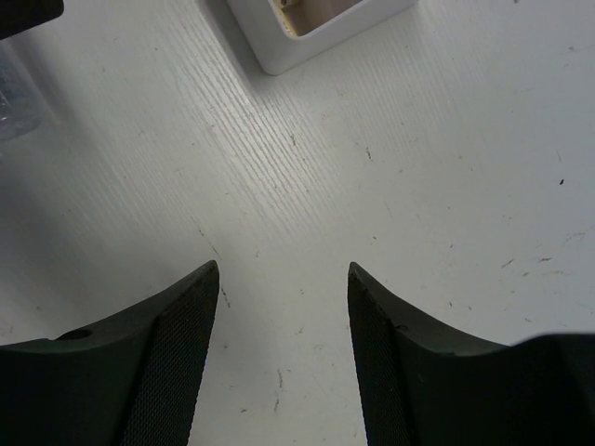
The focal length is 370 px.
What is the depth value of the spot at pixel column 93, row 32 (cm)? Tell me briefly.

The camera is 22.7 cm from the spot at pixel column 93, row 32.

What is the depth value of the spot at pixel column 286, row 314 (cm)? Tell me briefly.

The camera is 28.2 cm from the spot at pixel column 286, row 314.

What is the depth value of the spot at pixel column 121, row 221 (cm)? Tell me briefly.

The camera is 24.3 cm from the spot at pixel column 121, row 221.

What is the depth value of the spot at pixel column 330, row 362 (cm)? Tell me briefly.

The camera is 29.6 cm from the spot at pixel column 330, row 362.

What is the depth value of the spot at pixel column 530, row 181 (cm)? Tell me briefly.

The camera is 32.9 cm from the spot at pixel column 530, row 181.

What is the depth value of the spot at pixel column 18, row 119 (cm)? Tell me briefly.

The camera is 21.1 cm from the spot at pixel column 18, row 119.

Tell me the distance from the viewpoint to the spot at pixel column 435, row 50. [cm] Tell me briefly.

Depth: 29.0 cm.

